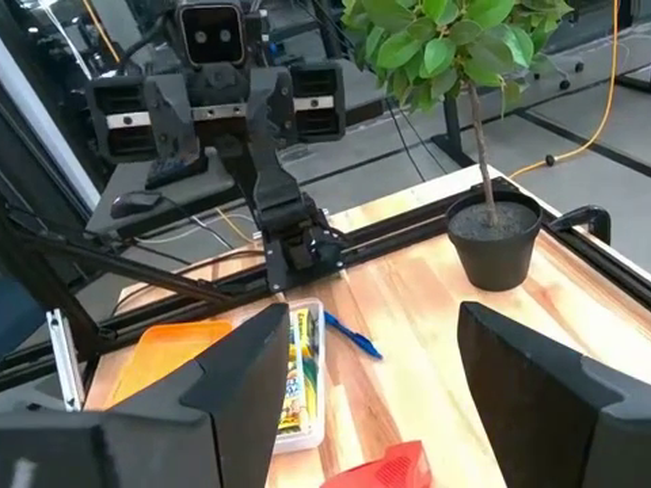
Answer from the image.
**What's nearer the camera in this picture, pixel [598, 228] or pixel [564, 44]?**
Pixel [598, 228]

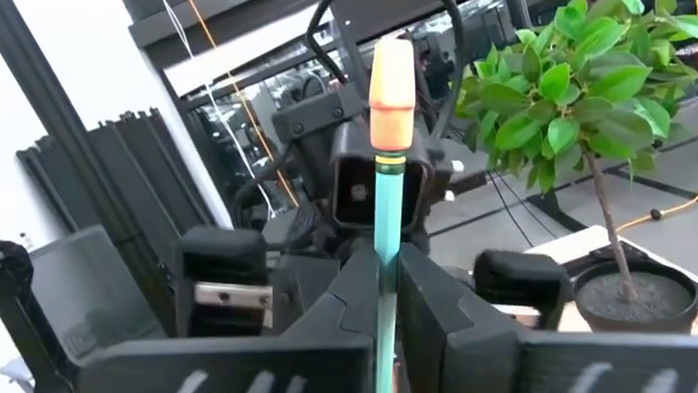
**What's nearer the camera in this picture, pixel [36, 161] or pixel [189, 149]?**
Pixel [36, 161]

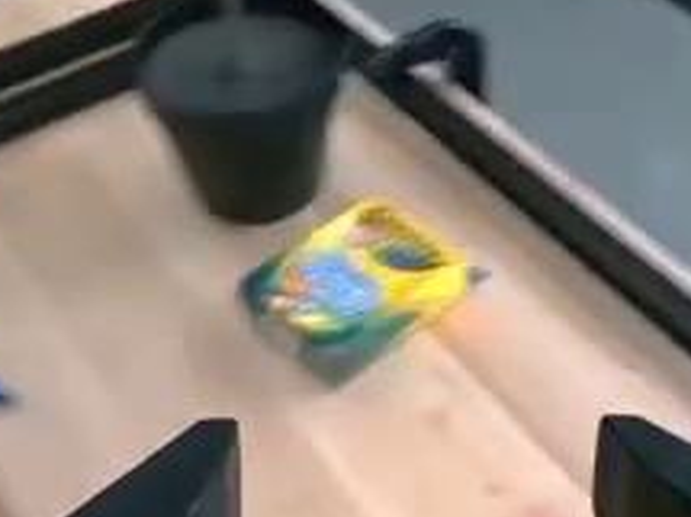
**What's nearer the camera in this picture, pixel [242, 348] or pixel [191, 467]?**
Pixel [191, 467]

